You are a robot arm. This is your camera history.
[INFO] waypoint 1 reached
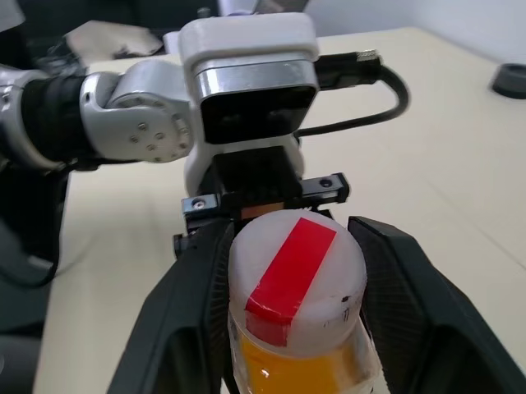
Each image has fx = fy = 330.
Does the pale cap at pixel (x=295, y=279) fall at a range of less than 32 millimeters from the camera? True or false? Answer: False
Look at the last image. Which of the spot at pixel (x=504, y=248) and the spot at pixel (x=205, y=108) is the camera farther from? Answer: The spot at pixel (x=504, y=248) is further.
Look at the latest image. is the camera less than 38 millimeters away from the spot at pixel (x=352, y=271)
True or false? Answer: False
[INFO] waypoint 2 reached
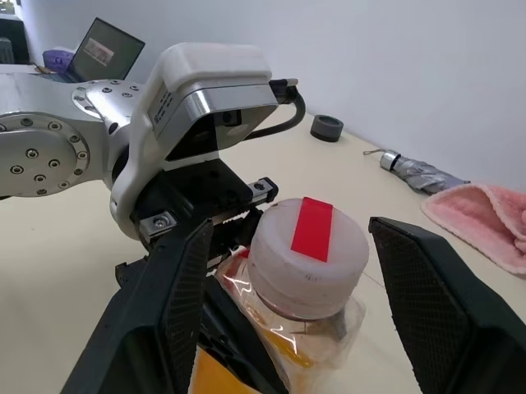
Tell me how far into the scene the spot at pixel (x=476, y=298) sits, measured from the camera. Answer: About 62 millimeters.
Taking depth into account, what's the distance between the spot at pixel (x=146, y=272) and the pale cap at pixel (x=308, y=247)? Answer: Somewhere around 57 millimeters.
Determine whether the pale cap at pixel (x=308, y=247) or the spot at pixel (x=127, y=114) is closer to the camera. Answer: It looks like the pale cap at pixel (x=308, y=247) is nearer.
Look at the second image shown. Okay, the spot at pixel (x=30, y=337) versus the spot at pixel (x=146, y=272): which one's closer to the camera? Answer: The nearer one is the spot at pixel (x=146, y=272).
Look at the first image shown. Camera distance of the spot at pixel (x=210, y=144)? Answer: About 141 millimeters from the camera.
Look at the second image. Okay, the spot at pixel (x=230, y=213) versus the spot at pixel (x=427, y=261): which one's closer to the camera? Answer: The spot at pixel (x=427, y=261), by the look of it.
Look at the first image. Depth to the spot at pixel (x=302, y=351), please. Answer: It's about 80 millimeters away.
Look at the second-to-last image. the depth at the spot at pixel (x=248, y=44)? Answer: About 105 millimeters from the camera.
